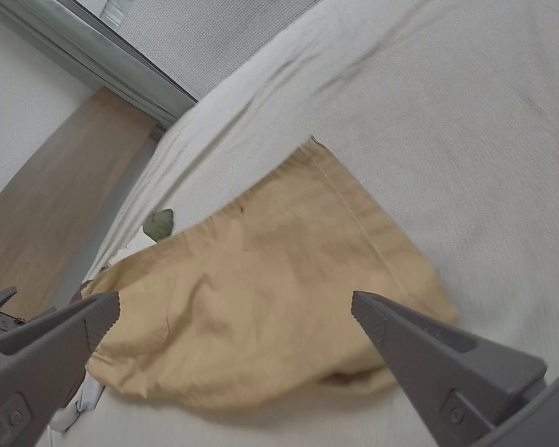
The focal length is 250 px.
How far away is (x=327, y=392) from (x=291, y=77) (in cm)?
51.8

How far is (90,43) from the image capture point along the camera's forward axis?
30.50 inches

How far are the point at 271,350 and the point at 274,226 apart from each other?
13.1 cm

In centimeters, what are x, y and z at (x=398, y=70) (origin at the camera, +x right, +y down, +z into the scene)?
(15.3, -17.6, 25.8)

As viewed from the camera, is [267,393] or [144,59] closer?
[267,393]

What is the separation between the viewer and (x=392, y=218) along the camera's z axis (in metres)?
0.19

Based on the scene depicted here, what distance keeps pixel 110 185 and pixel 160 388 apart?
1047mm

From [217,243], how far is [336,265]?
185mm

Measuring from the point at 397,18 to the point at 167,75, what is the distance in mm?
1208

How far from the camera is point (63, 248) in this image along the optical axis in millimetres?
771

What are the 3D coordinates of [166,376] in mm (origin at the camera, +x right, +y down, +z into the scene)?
(-111, 168, 233)

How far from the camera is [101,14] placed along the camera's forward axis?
2.573ft

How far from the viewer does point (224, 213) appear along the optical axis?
1.164 ft

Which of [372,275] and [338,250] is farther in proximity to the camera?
[338,250]

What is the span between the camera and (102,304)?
0.08 metres

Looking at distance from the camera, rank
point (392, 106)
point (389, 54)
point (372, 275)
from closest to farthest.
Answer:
point (372, 275) < point (392, 106) < point (389, 54)

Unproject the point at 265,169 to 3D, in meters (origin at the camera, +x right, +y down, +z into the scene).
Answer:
(-0.020, -0.078, 0.356)

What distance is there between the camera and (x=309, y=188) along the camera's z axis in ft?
0.89

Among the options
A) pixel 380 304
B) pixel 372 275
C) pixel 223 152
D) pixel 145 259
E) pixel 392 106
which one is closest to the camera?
pixel 380 304

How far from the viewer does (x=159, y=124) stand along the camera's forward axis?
126.1 cm

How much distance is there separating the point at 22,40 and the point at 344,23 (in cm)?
165.2

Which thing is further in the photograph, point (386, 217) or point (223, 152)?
point (223, 152)

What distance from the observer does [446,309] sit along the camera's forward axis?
0.429 feet
